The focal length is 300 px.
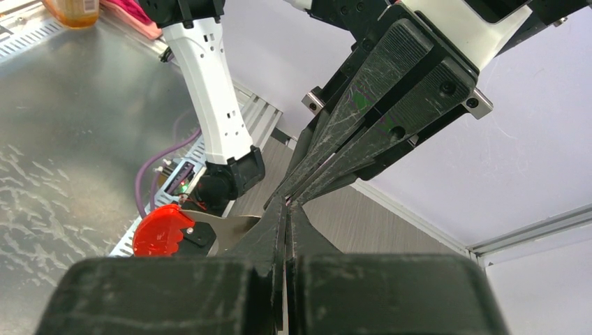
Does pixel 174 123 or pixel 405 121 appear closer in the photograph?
pixel 405 121

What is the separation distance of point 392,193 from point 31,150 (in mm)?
814

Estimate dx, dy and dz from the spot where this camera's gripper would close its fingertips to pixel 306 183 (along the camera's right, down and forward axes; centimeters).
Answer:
(1.1, -1.1, 1.9)

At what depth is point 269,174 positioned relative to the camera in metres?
0.667

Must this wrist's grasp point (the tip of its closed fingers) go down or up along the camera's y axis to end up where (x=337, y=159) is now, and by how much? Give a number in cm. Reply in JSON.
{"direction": "up", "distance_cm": 2.4}

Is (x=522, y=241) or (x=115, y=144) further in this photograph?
(x=522, y=241)

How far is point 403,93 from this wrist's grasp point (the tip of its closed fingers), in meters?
0.084

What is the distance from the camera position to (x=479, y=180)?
749mm

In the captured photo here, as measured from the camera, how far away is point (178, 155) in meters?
0.585

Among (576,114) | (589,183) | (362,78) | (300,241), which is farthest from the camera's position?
(589,183)

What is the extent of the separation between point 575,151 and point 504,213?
0.238m

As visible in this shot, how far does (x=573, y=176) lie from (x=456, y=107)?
0.734 m

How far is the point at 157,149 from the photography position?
0.570 m

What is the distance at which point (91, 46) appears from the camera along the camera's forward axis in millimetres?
615

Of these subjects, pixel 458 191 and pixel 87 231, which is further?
pixel 458 191

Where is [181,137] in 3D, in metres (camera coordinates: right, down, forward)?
(-0.223, -0.069, 0.609)

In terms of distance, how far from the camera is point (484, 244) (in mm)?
897

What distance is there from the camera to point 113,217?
0.472 m

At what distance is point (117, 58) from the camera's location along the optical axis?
631 mm

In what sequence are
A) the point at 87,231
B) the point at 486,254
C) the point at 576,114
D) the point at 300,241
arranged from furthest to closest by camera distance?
the point at 486,254 > the point at 576,114 > the point at 87,231 > the point at 300,241

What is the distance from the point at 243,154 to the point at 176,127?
0.756 ft

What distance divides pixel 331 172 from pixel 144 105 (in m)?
0.557

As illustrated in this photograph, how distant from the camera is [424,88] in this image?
0.493 feet

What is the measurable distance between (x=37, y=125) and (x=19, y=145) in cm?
4.5

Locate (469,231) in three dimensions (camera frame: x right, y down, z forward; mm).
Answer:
(525, 179, 888)

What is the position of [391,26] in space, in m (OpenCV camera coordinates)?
(0.049, -0.072, 0.149)

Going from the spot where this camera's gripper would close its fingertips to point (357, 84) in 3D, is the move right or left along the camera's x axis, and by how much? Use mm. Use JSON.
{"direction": "right", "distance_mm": 37}
